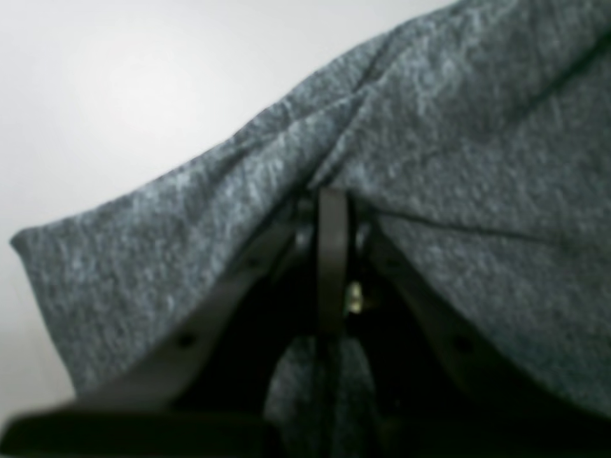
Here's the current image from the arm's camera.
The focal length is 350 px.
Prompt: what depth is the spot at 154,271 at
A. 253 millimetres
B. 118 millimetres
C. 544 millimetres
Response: B. 118 millimetres

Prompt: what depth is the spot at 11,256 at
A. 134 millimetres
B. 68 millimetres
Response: A. 134 millimetres

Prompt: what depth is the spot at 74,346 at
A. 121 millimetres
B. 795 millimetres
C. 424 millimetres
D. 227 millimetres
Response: A. 121 millimetres

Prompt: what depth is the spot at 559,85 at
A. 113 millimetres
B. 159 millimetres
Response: A. 113 millimetres

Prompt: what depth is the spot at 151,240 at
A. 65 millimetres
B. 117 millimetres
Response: B. 117 millimetres

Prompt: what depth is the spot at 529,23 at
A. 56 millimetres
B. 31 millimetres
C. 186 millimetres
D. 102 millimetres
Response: D. 102 millimetres

